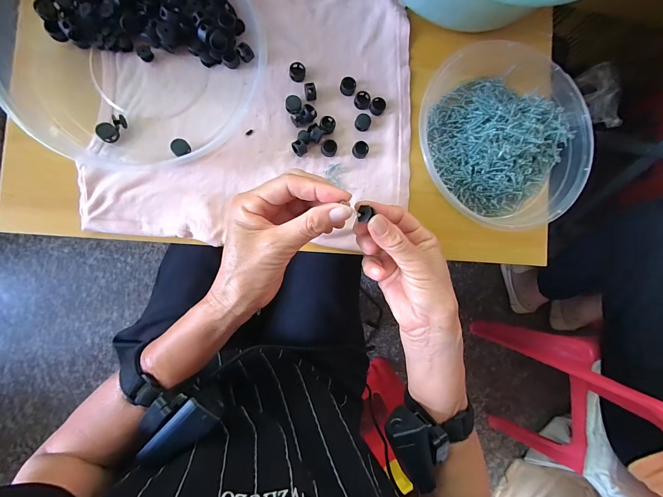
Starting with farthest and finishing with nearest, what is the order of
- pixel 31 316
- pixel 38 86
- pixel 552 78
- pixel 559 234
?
pixel 559 234, pixel 31 316, pixel 552 78, pixel 38 86

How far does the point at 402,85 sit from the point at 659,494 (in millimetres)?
804

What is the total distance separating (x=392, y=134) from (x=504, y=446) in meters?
1.047

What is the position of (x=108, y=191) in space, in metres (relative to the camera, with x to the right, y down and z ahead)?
(-0.217, -0.055, 0.281)

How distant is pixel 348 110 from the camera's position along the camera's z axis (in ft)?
1.060

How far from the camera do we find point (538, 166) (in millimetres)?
345

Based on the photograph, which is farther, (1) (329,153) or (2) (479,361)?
(2) (479,361)

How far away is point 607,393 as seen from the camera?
0.545 metres

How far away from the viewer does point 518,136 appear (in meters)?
0.312

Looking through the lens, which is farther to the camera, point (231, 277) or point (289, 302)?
point (289, 302)

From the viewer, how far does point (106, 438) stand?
0.234m

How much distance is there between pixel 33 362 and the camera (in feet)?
2.348

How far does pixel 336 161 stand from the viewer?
32.0 cm

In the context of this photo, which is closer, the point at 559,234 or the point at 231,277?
the point at 231,277

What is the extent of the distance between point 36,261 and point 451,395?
98.2cm

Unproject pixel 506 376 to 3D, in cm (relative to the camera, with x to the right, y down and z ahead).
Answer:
(56.9, 41.8, 94.0)

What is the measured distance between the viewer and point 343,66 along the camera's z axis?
12.80 inches

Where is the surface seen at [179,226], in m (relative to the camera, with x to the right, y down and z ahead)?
(-0.153, -0.022, 0.289)

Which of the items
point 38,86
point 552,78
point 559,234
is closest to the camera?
point 38,86

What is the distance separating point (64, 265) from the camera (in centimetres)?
74.2

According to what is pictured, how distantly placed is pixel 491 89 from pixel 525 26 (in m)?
0.101

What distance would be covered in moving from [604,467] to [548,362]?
0.199 meters

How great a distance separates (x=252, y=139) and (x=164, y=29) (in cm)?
12.2
